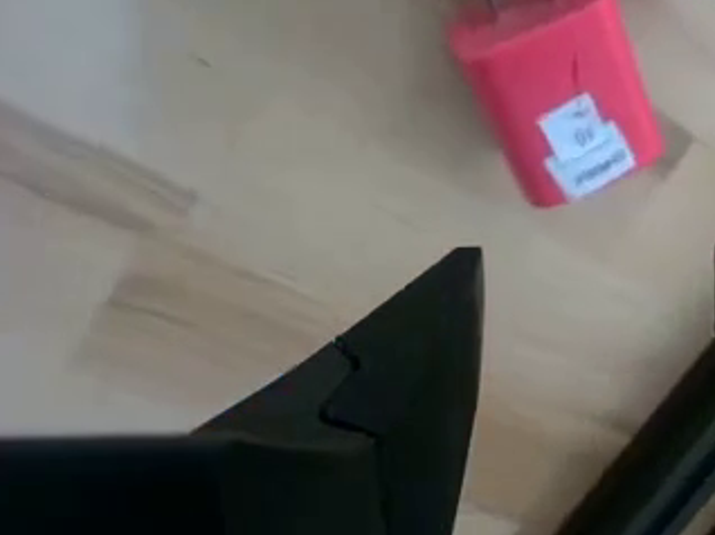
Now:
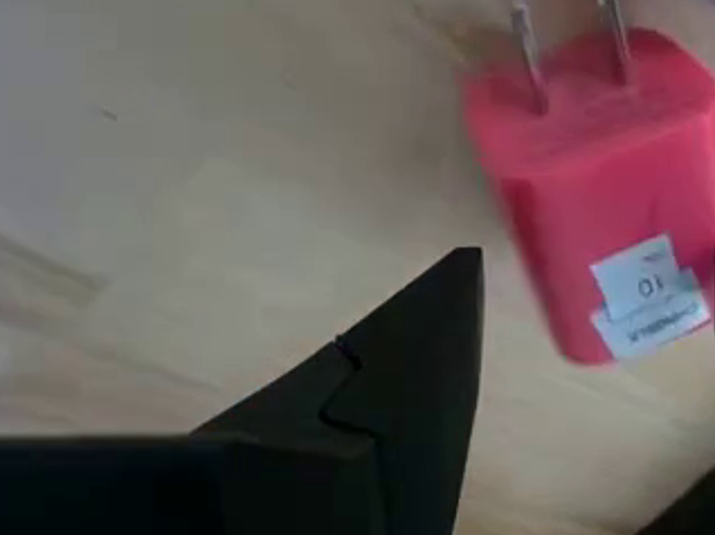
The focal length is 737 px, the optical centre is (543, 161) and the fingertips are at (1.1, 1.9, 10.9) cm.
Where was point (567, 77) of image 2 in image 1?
[515, 4]
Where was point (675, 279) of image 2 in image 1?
[601, 131]
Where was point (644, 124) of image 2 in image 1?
[562, 14]
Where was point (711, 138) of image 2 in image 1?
[610, 19]
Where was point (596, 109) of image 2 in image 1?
[531, 13]
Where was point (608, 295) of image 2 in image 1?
[554, 146]
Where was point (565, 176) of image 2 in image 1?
[508, 51]
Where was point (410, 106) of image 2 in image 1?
[410, 40]
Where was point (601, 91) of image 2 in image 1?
[536, 5]
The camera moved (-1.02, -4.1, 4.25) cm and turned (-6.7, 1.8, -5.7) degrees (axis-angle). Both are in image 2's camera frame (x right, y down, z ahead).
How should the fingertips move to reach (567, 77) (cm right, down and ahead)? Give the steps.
In image 1: (515, 4)
Lens distortion: small
With the camera's turn undone = (515, 4) rotated by (6.7, -1.8, 5.7) degrees = (511, -92)
Parallax in y = -92 - 77 = -169 px
Pixels from centre = -92 - 161 = -253 px
Depth = (focal length · move down - pixels from centre · move ahead) / parallax = (737 · (-4.1) - (-253) · 4.25) / (-169) = (-3021.7 - (-1075.25)) / (-169) = -1946.45 / (-169) = 11.5 cm
Right of the camera = (x - centre x) · depth / focal length = (567 - 543) · 11.5 / 737 = 0.4 cm
Down from the camera = (y - centre y) · depth / focal length = (77 - 161) · 11.5 / 737 = -1.3 cm
Offset = (right, down, depth) - fingertips = (0.4, -1.3, 11.5) - (1.1, 1.9, 10.9) = (-0.7, -3.2, 0.6) cm
If I closed now, would that point be between the fingertips? no
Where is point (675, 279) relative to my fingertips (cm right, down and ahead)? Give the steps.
In image 1: (601, 131)
Lens distortion: small
With the camera's turn undone = (601, 131) rotated by (6.7, -1.8, 5.7) degrees = (585, 49)
Parallax in y = 49 - 279 = -230 px
Pixels from centre = 49 - 161 = -112 px
Depth = (focal length · move down - pixels from centre · move ahead) / parallax = (737 · (-4.1) - (-112) · 4.25) / (-230) = (-3021.7 - (-476)) / (-230) = -2545.7 / (-230) = 11.1 cm
Right of the camera = (x - centre x) · depth / focal length = (675 - 543) · 11.1 / 737 = 2.0 cm
Down from the camera = (y - centre y) · depth / focal length = (279 - 161) · 11.1 / 737 = 1.8 cm
Offset = (right, down, depth) - fingertips = (2.0, 1.8, 11.1) - (1.1, 1.9, 10.9) = (0.9, -0.1, 0.2) cm
If I closed now, would that point be between the fingertips? yes
